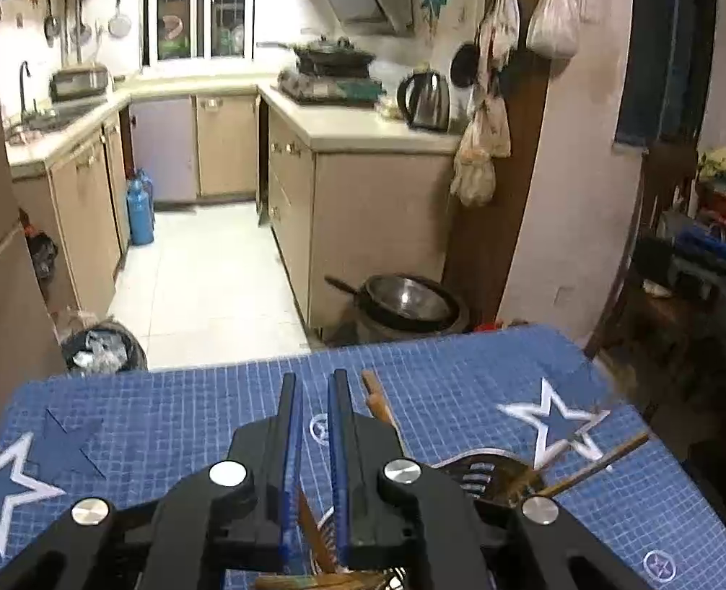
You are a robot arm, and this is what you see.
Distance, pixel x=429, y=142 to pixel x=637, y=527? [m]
1.228 metres
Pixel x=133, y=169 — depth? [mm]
2318 millimetres
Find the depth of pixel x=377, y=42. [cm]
198.4 centimetres
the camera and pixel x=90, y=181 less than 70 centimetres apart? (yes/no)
no
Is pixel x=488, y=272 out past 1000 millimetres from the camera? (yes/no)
yes
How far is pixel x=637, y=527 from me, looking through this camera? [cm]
34.4 centimetres
